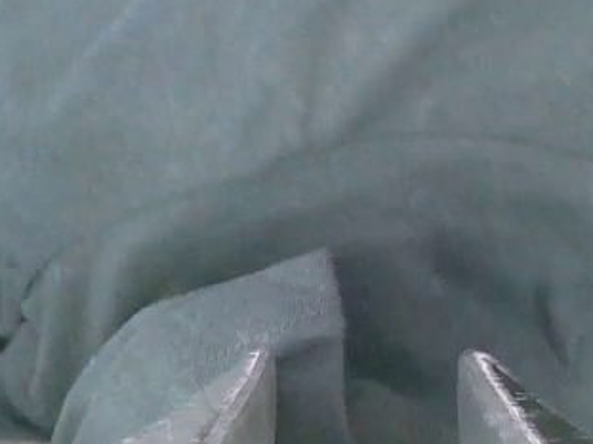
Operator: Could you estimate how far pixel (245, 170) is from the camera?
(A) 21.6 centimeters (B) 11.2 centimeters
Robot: A
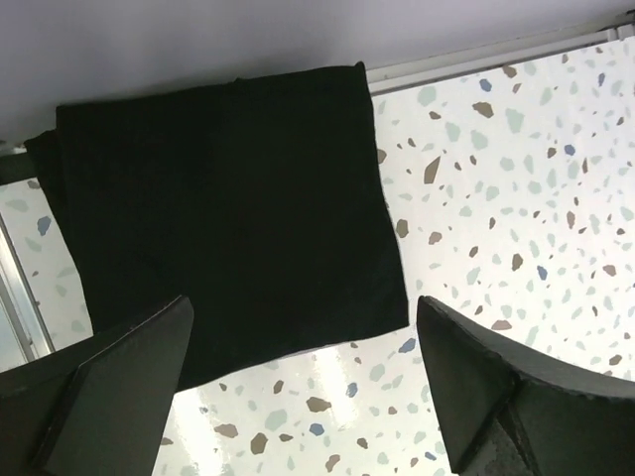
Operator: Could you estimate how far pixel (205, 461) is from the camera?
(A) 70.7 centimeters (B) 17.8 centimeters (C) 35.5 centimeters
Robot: C
